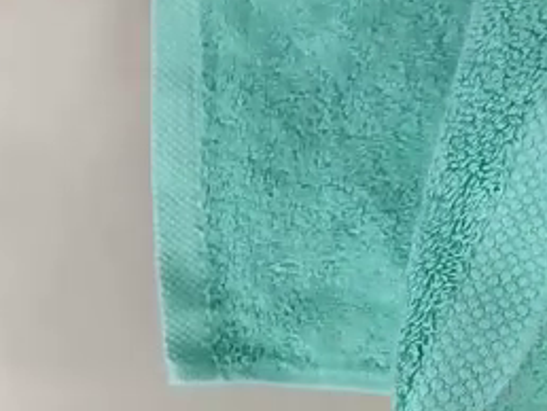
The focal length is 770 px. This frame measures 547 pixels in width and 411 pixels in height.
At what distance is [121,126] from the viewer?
0.298 m

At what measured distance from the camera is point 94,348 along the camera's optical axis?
0.320 meters

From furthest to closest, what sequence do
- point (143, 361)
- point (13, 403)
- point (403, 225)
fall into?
1. point (13, 403)
2. point (143, 361)
3. point (403, 225)

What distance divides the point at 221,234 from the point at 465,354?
15.1 cm

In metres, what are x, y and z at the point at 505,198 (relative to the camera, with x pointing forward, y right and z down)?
(0.143, 0.044, -0.002)

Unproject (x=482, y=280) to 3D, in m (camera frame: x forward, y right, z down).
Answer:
(0.142, 0.040, 0.014)

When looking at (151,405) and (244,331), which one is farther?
(151,405)

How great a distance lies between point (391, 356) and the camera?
0.267 metres

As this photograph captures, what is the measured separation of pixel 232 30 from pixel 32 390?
0.186 m

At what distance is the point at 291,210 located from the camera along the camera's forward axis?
0.888 ft

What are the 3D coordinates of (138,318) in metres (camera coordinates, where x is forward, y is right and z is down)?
(0.310, -0.056, 0.045)

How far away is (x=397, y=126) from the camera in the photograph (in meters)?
0.253

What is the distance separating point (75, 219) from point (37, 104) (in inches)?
1.96

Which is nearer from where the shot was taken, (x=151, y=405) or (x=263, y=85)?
(x=263, y=85)

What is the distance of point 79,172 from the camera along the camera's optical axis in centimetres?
30.8

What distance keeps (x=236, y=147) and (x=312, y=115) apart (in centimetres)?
3.1

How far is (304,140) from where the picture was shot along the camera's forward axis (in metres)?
0.265

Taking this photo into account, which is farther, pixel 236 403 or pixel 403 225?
pixel 236 403

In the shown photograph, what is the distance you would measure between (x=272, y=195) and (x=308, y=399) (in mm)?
82

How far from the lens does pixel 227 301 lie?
284 millimetres

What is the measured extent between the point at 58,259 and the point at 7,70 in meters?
0.082

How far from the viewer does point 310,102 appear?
263 mm

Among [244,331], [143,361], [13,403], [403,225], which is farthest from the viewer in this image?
[13,403]
